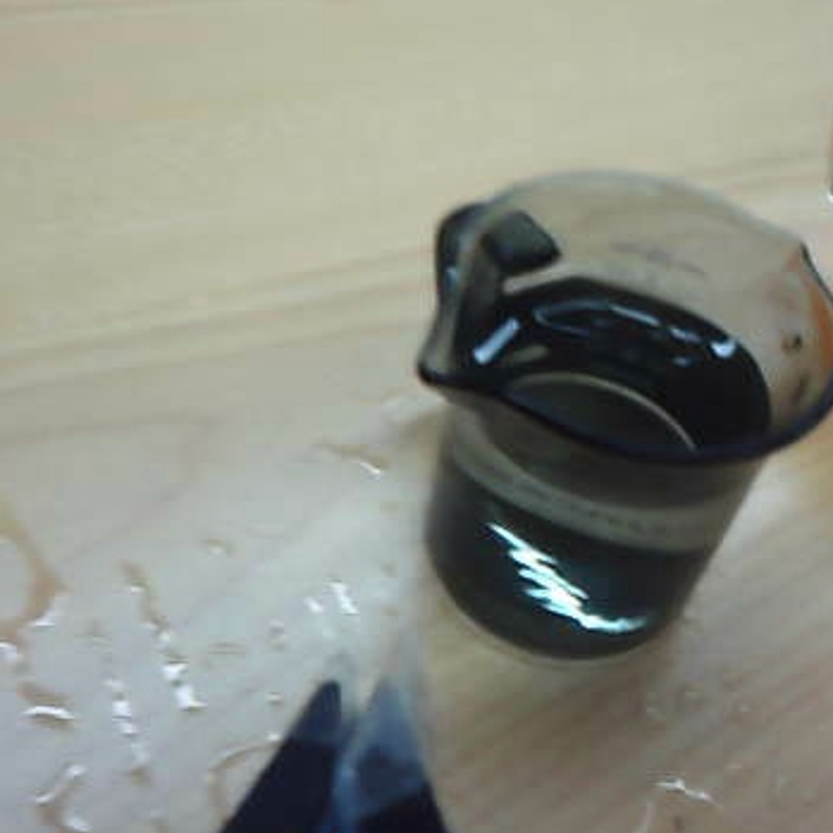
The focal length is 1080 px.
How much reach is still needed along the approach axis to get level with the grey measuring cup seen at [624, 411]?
Counting only the direction the gripper points, the grey measuring cup seen at [624, 411] is ahead of the jaw tips by 93 millimetres.

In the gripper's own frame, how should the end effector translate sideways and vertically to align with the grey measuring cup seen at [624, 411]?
The sideways and vertical offset from the gripper's axis to the grey measuring cup seen at [624, 411] is 38 millimetres right and 31 millimetres down.

